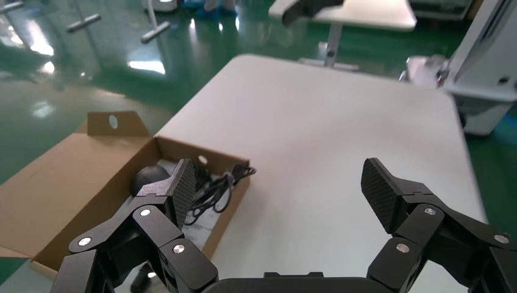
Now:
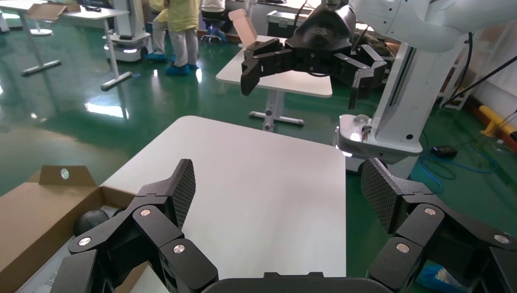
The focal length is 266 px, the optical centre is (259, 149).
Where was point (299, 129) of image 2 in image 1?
hidden
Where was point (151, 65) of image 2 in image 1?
[188, 14]
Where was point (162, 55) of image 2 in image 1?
[199, 3]
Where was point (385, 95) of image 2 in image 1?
[475, 27]
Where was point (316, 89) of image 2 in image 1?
[397, 19]
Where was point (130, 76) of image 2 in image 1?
[168, 27]
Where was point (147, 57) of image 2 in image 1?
[184, 5]
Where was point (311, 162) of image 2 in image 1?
[408, 108]
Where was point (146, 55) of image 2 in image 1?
[182, 4]
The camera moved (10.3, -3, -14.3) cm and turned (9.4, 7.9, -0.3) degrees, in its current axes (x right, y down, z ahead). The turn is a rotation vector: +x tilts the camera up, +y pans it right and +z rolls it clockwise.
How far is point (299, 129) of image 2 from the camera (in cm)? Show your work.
Match in image 1: hidden, so can't triangulate
Estimated depth ~ 267.3 cm
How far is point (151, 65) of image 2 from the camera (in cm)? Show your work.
Match in image 1: (188, 14)
Lens distortion: small
With the camera's turn undone = (188, 14) rotated by (-9.4, -7.9, 0.3) degrees = (154, 60)
Disparity in y = 60 - 65 = -5 px, too small to triangulate
Estimated depth ~ 383.1 cm
